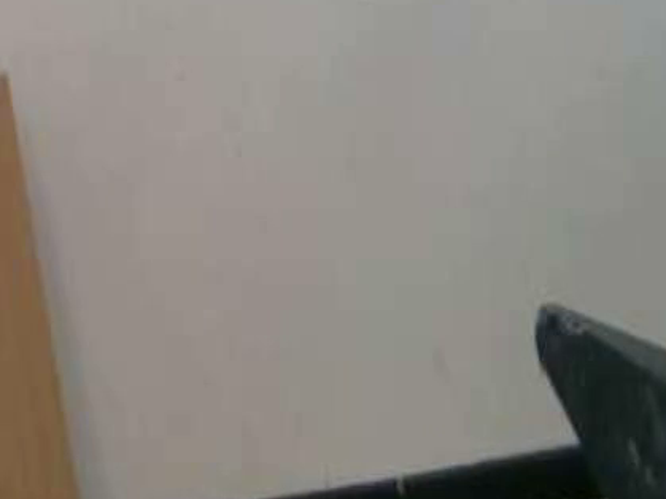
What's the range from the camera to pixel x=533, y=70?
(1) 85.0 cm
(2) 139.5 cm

(1) 85.0 cm

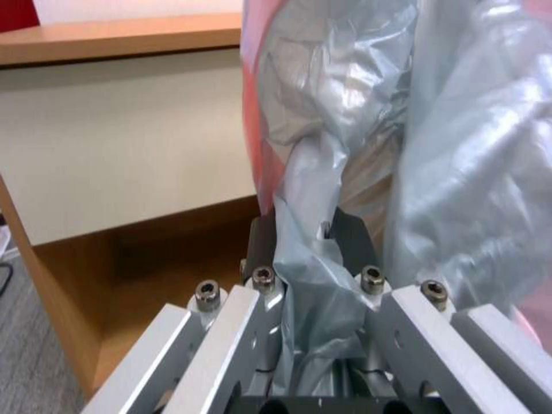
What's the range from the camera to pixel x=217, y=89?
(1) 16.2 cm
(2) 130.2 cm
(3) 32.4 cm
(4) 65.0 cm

(3) 32.4 cm

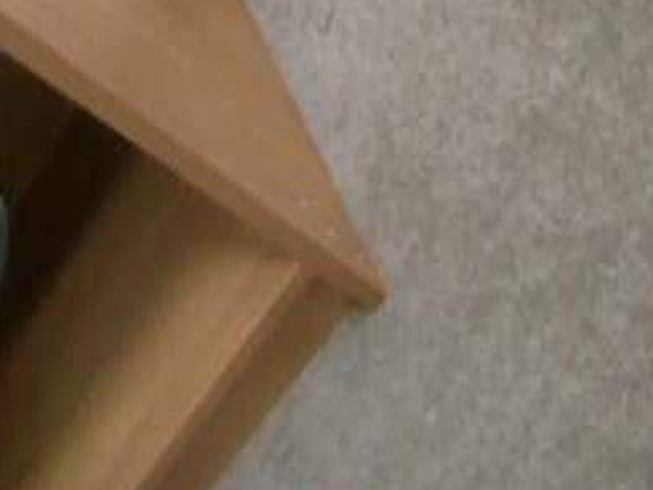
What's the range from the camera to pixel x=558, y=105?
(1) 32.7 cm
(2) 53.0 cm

(2) 53.0 cm

